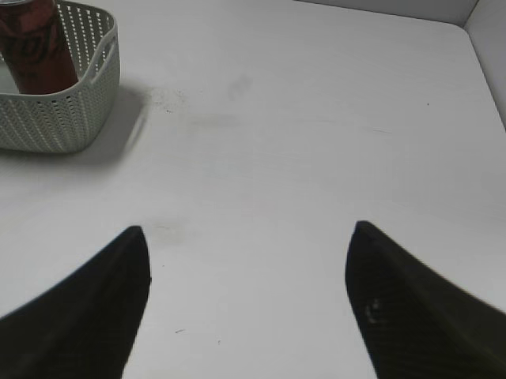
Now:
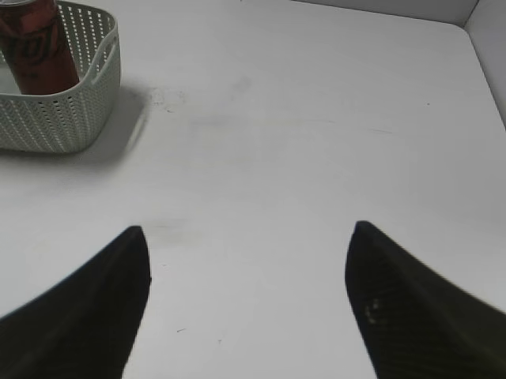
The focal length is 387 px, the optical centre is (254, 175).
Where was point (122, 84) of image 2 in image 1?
[121, 84]
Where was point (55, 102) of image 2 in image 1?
[54, 101]
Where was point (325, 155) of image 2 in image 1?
[324, 156]
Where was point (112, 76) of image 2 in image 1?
[111, 76]
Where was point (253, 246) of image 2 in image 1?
[252, 246]
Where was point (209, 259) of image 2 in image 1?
[208, 259]
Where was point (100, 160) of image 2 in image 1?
[99, 160]
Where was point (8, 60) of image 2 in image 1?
[6, 59]
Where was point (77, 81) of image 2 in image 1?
[76, 81]
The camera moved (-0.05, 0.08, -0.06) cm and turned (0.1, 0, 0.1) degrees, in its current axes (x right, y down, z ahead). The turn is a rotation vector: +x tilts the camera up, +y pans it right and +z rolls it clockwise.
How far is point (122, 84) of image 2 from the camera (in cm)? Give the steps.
Match in image 1: (121, 84)
Lens distortion: small
With the camera's turn undone = (121, 84) rotated by (-0.1, 0, -0.1) degrees = (121, 85)
Shift in x = 121 - 122 = -1 px, too small to triangulate
Depth ≈ 47.9 cm
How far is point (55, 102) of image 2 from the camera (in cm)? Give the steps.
Match in image 1: (54, 101)
Lens distortion: small
With the camera's turn undone = (54, 101) rotated by (-0.1, 0, -0.1) degrees = (54, 102)
Shift in x = 54 - 55 = -1 px, too small to triangulate
Depth ≈ 32.8 cm
